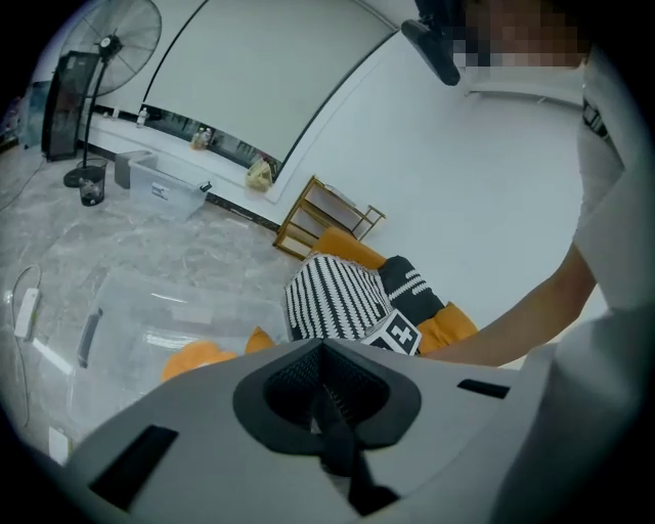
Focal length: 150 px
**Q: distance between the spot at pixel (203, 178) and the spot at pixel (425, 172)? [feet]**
6.8 feet

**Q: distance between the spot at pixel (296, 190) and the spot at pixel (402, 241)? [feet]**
3.5 feet

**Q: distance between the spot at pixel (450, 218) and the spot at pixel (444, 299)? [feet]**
2.0 feet

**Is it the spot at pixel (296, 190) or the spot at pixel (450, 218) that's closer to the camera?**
the spot at pixel (450, 218)

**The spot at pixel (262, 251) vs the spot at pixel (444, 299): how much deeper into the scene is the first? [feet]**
1.3 feet

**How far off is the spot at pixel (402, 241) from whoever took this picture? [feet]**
4.1 feet

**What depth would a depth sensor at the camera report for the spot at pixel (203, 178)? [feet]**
3.4 feet

